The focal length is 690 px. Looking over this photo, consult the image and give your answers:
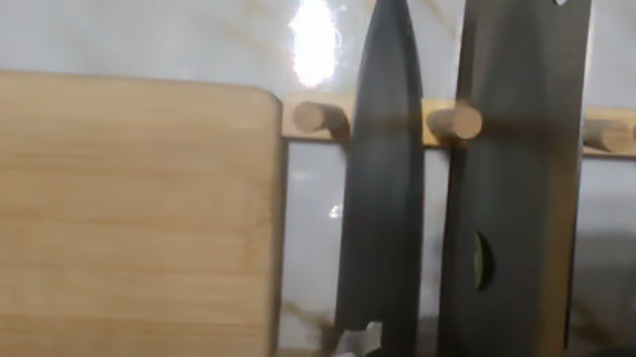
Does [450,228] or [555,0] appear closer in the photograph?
[555,0]

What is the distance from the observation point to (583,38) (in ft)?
0.646

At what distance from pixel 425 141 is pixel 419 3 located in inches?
2.45

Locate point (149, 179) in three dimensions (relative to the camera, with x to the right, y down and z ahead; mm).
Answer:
(-67, 0, 287)

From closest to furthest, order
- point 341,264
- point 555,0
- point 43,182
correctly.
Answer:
point 555,0, point 341,264, point 43,182

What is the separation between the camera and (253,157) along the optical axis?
28.3 centimetres

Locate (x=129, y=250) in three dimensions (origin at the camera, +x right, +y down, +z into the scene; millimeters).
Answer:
(-75, 29, 290)

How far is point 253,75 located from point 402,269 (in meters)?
0.105

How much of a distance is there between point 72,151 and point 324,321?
0.125m

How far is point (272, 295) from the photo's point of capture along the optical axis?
290mm

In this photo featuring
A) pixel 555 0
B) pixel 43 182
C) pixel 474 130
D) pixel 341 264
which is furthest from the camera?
pixel 43 182

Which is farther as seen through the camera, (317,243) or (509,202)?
(317,243)

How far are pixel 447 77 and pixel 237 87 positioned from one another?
89mm

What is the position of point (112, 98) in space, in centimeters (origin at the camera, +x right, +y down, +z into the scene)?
(-8.1, -3.2, 28.6)

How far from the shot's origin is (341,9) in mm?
297

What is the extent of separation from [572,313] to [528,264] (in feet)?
0.300

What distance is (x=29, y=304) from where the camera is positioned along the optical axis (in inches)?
11.57

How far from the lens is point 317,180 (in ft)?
0.986

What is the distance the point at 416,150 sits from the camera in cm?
27.2

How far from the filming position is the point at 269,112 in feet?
0.923

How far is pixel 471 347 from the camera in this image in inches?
10.04

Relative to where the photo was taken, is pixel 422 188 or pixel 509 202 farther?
pixel 422 188

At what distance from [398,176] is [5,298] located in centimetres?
16.5
